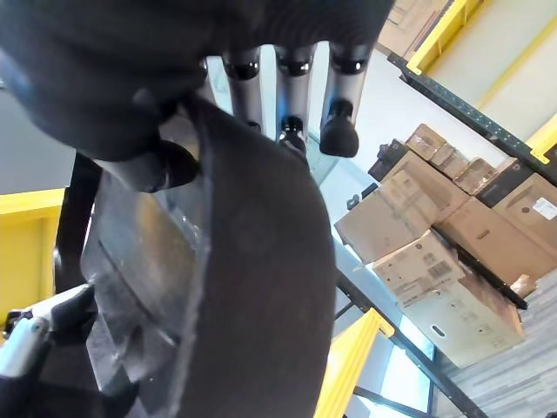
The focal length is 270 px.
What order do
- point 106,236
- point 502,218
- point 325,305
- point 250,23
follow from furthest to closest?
point 502,218
point 106,236
point 325,305
point 250,23

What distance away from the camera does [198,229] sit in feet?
0.242

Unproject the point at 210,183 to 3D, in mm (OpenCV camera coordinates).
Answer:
(-14, -10, 71)

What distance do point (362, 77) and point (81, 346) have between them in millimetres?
243

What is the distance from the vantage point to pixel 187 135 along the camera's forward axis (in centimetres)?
6.8

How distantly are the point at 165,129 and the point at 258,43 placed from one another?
35mm

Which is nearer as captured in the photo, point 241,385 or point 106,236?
point 241,385

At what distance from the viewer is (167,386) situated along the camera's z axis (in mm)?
98

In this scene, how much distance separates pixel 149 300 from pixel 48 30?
0.107 meters

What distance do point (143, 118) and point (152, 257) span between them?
75mm

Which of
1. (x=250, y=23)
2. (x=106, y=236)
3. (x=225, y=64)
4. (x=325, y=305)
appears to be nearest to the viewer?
(x=250, y=23)

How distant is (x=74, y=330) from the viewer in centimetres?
20.2

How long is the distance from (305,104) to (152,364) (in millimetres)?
143

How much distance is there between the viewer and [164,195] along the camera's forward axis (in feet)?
0.330

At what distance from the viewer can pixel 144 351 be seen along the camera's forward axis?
133mm

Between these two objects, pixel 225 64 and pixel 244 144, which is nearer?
pixel 244 144

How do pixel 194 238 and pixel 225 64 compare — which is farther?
pixel 225 64

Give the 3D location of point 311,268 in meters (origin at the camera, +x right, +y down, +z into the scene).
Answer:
(0.015, 0.015, 0.091)

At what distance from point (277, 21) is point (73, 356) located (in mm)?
230

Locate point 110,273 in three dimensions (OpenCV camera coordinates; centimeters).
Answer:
(-10.0, 3.3, 17.8)

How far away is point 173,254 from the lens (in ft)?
0.334

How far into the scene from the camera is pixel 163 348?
0.355 ft

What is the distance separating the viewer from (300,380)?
0.092 m
